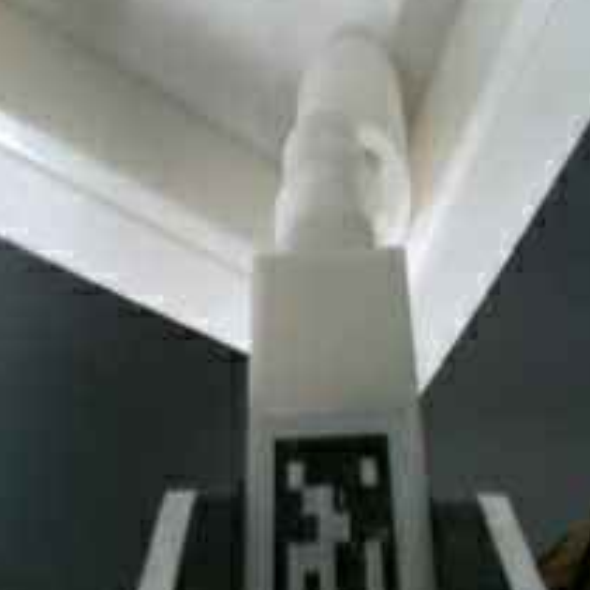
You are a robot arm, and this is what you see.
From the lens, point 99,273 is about 13.7 cm away.
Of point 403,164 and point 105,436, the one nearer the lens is point 403,164.
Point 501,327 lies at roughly 18.2 cm from the camera.
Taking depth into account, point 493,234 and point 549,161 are 1.7 cm apart.
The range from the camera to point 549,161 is 11.0 cm.
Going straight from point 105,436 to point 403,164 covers 18.4 cm.
